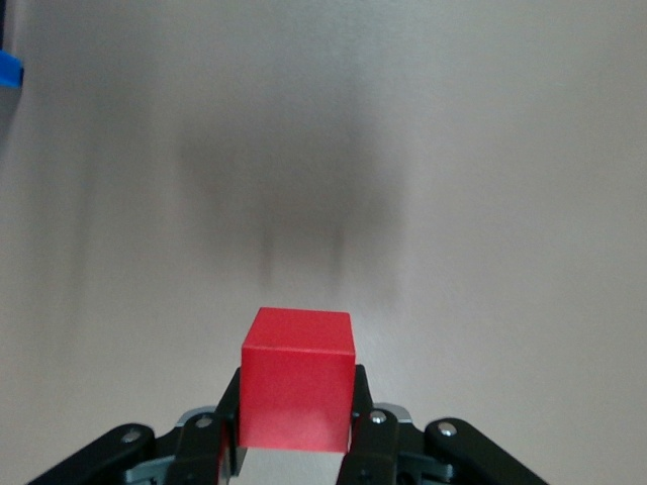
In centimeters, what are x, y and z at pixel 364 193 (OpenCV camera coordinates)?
(2.4, -3.2, 24.6)

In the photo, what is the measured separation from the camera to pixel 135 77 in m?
0.243

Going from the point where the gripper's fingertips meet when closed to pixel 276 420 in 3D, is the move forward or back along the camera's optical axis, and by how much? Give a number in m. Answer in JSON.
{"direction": "back", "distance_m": 0.045}

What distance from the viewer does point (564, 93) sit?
0.243 metres

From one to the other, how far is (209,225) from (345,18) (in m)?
0.154

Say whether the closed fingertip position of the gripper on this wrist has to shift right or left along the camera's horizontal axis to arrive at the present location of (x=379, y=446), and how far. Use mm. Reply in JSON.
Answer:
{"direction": "right", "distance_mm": 25}

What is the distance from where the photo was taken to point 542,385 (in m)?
0.250

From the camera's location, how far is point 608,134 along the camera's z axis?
244mm

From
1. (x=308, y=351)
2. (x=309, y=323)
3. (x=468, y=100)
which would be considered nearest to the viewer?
(x=308, y=351)

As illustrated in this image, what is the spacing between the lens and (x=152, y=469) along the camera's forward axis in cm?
10.4

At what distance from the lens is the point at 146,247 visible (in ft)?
0.813

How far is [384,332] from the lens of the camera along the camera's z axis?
0.818 feet

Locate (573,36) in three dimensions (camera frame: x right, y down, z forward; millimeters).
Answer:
(154, -129, 241)

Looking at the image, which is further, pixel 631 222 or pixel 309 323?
pixel 631 222

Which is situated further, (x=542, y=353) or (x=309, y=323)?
(x=542, y=353)

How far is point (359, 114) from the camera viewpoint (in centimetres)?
24.4

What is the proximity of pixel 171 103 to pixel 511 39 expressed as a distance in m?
0.216

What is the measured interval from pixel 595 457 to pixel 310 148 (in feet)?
0.891

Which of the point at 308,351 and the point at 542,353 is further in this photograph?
the point at 542,353

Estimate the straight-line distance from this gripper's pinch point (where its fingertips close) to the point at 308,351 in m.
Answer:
0.055

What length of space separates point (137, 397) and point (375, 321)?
0.530 ft

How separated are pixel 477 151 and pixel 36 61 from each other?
0.925 feet

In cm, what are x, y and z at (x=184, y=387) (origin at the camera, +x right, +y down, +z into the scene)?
(-9.1, 9.3, 25.1)

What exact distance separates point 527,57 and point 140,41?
0.242m

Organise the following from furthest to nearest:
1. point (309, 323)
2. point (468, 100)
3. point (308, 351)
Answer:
point (468, 100)
point (309, 323)
point (308, 351)

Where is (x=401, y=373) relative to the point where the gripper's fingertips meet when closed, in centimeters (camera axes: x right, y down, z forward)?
(5.9, 2.3, 8.7)

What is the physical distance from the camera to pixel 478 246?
0.247 m
